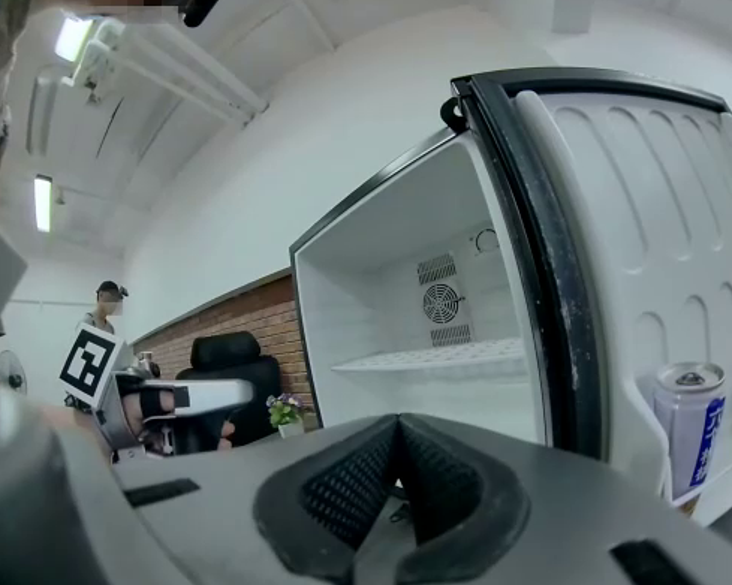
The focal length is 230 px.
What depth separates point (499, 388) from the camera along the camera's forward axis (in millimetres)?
341

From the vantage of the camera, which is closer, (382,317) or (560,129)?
(560,129)

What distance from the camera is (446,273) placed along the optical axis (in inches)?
16.61

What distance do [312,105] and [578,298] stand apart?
5.421ft

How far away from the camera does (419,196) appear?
0.277 m

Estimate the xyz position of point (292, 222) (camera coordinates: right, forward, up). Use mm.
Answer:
(-374, 1114, 352)

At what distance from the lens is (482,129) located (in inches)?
5.06

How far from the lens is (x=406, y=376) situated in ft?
1.662

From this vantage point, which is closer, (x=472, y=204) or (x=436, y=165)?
(x=436, y=165)

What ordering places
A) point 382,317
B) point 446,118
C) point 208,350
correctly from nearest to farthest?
point 446,118
point 382,317
point 208,350

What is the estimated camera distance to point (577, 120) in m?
0.100

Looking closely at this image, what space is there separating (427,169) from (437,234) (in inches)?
7.28

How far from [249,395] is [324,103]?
5.014 ft

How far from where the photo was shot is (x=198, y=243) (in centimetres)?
157.9

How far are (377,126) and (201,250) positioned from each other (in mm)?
1480

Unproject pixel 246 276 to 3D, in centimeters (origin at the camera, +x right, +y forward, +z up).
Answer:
(-68.3, 124.6, 9.5)

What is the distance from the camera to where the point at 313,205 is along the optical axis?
1060 mm

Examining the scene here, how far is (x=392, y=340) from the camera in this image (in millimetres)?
536

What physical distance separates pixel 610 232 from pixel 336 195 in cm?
104.1

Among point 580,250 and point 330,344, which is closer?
point 580,250

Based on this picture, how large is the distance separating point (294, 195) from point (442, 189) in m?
1.057

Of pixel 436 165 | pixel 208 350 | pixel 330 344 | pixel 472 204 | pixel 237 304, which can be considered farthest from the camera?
pixel 237 304

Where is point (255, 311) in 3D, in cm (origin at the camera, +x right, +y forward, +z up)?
(-68.6, 135.9, -11.6)
